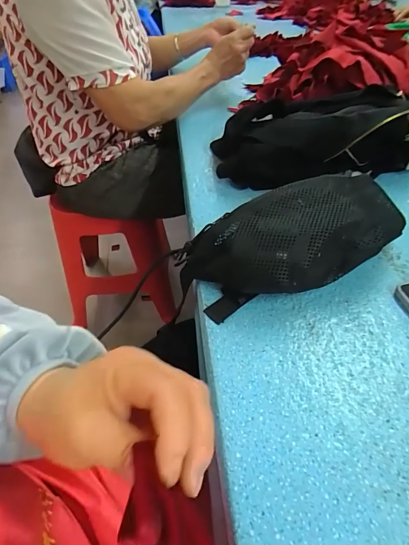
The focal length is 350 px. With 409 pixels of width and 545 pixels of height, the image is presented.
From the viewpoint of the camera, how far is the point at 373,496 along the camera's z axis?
0.266m

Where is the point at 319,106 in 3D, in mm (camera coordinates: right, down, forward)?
(180, -261, 528)

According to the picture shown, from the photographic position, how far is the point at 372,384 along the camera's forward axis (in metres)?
0.323

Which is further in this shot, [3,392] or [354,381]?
[354,381]

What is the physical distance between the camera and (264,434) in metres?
0.299

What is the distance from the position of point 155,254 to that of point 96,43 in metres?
0.544

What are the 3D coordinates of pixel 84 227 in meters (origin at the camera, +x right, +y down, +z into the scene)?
(-0.326, -0.123, 0.940)

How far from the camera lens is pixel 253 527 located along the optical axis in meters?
0.257

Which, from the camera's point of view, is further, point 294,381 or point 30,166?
point 30,166

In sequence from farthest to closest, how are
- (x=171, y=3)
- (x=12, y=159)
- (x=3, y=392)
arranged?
(x=12, y=159)
(x=171, y=3)
(x=3, y=392)

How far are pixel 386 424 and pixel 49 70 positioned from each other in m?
0.747

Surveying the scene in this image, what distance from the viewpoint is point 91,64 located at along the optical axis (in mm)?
561

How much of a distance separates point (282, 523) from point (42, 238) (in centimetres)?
200.0

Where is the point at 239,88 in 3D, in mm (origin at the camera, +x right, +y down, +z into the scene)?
(85, -449, 821)

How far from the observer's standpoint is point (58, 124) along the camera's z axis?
2.343ft

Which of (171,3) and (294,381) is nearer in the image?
(294,381)

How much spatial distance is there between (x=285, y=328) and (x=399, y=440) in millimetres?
134

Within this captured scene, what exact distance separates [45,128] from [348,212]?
2.154 feet

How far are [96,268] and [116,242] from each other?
5.78 inches

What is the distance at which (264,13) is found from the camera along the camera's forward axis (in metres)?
1.322

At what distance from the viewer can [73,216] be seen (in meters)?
0.911

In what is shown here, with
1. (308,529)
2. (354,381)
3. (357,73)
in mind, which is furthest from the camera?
(357,73)

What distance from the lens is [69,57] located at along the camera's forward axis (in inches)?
21.96
